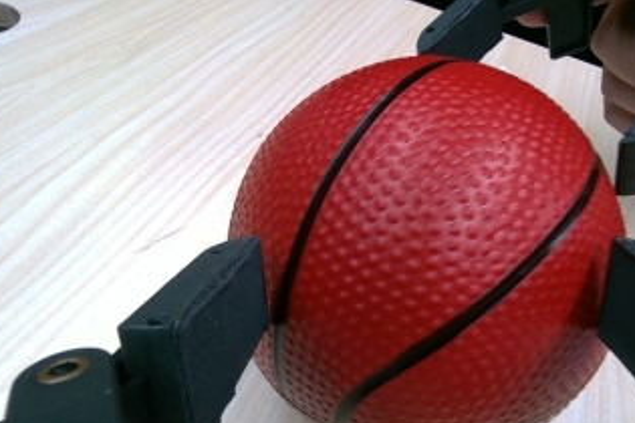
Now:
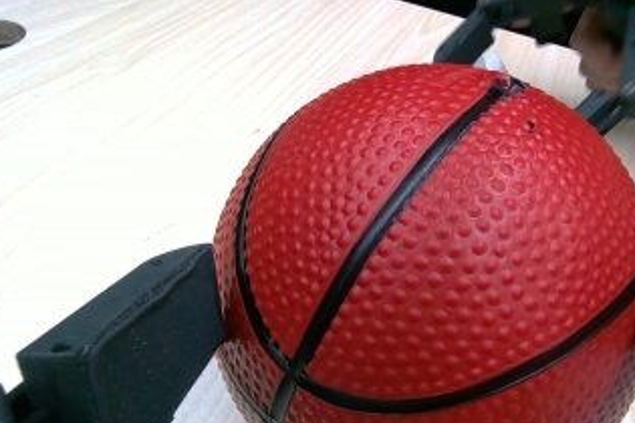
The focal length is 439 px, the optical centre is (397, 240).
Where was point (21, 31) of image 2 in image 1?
[15, 14]
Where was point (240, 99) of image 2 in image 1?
[243, 99]
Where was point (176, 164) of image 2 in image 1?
[176, 167]
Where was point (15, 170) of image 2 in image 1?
[9, 167]
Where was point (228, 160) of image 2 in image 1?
[230, 164]
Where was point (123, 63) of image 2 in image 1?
[123, 55]
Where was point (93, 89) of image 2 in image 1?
[91, 82]
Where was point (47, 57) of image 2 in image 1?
[43, 45]
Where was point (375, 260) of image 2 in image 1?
moved
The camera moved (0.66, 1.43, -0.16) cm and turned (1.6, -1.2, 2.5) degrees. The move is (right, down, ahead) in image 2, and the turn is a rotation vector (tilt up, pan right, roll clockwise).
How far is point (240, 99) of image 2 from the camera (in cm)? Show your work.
Same point in image 1: (243, 99)
Lens distortion: small
Without the rotation = (243, 99) rotated by (-1.6, 1.2, -2.5) degrees = (249, 120)
Parallax in y = 120 - 99 = 21 px
Pixels from centre = 120 - 240 = -120 px
Depth = (focal length * move down - pixels from centre * move ahead) / parallax = (439 * 1.43 - (-120) * (-0.16)) / 21 = (627.77 - 19.2) / 21 = 608.57 / 21 = 29.0 cm
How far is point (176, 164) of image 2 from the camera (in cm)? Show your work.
Same point in image 1: (176, 167)
Lens distortion: small
Without the rotation = (176, 167) rotated by (-1.6, 1.2, -2.5) degrees = (186, 190)
Parallax in y = 190 - 164 = 26 px
Pixels from centre = 190 - 240 = -50 px
Depth = (focal length * move down - pixels from centre * move ahead) / parallax = (439 * 1.43 - (-50) * (-0.16)) / 26 = (627.77 - 8) / 26 = 619.77 / 26 = 23.8 cm
